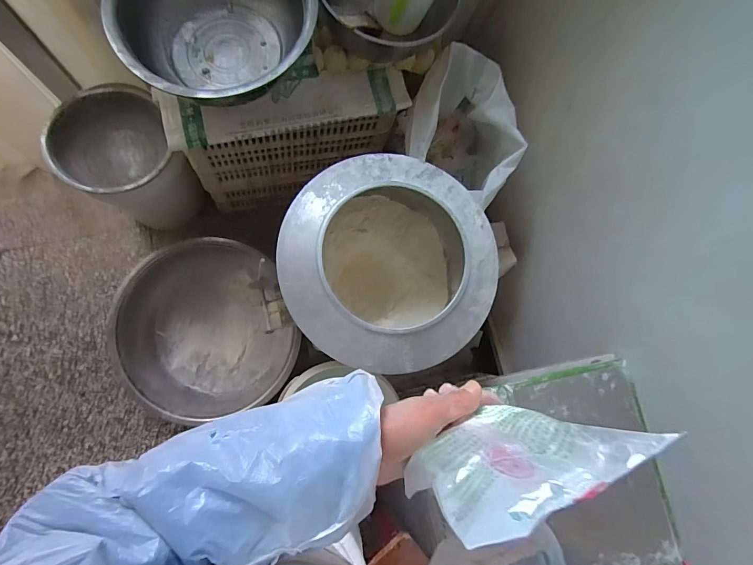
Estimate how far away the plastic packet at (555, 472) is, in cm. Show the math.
Opposite edges: (469, 550), (666, 433)
Real size ≈ 14.7 cm
Size in the image = √((666 − 469)² + (550 − 433)²) = 229 px
Focal length ≈ 370 px
Distance from the camera = focal length × real size / size in the image = 370 × 14.7 / 229 = 23.8 cm
